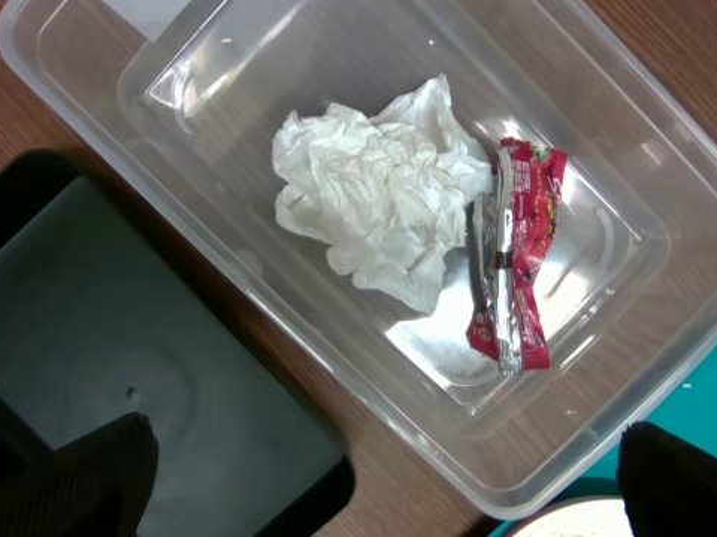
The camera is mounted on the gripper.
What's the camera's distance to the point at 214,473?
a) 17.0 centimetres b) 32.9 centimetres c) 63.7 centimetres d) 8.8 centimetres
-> b
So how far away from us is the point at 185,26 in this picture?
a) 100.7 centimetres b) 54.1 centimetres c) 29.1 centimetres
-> c
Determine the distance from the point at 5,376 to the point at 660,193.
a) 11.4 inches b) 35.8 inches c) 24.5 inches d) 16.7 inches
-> d
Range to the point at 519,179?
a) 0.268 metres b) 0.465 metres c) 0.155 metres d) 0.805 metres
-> a
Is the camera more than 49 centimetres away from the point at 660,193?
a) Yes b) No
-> b
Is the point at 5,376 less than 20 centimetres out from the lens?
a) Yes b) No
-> b
